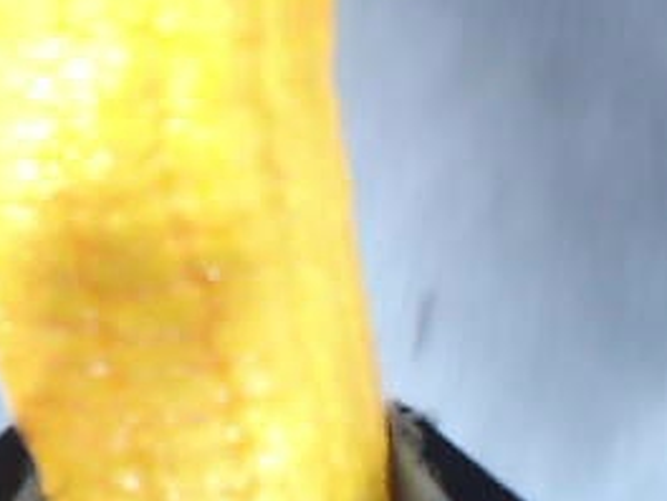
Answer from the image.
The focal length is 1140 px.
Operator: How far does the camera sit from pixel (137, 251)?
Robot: 0.114 m
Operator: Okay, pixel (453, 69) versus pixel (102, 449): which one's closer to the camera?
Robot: pixel (102, 449)
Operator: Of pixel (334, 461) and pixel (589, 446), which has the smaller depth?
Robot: pixel (334, 461)
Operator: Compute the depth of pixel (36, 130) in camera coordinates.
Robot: 0.110 m
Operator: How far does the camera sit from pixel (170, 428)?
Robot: 0.122 m
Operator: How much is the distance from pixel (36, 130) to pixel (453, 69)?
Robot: 0.107 m
